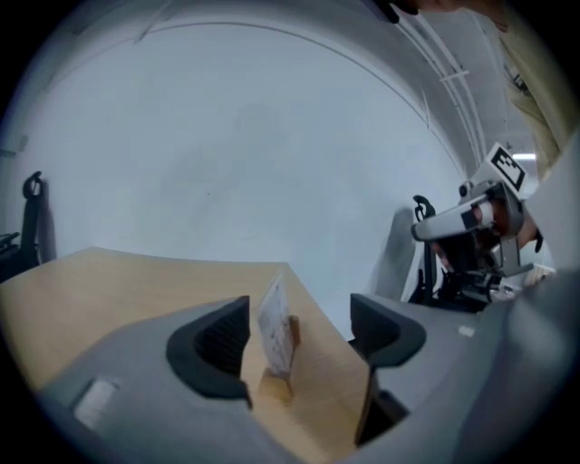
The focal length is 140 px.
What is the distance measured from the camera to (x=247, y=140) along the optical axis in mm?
444

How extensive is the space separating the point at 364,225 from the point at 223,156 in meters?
0.711

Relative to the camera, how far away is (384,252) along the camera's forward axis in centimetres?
75.2

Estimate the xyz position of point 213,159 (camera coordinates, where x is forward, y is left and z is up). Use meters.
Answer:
(0.417, 0.292, 0.257)

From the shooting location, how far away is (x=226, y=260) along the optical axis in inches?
18.83

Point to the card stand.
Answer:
(275, 385)

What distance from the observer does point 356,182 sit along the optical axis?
62.1cm

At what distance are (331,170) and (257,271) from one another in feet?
1.679

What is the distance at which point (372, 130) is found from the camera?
24.22 inches

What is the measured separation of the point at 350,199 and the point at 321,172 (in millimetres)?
194

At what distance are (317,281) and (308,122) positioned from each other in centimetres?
72.3

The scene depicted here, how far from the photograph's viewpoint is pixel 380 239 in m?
0.721

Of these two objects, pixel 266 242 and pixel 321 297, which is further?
pixel 321 297

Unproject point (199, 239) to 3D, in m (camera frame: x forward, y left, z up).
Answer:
(0.440, 0.346, -0.031)

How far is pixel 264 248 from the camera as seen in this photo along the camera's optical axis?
522 millimetres

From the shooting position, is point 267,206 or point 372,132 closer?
point 267,206

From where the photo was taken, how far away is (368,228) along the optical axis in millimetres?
680

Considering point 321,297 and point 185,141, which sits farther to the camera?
point 321,297
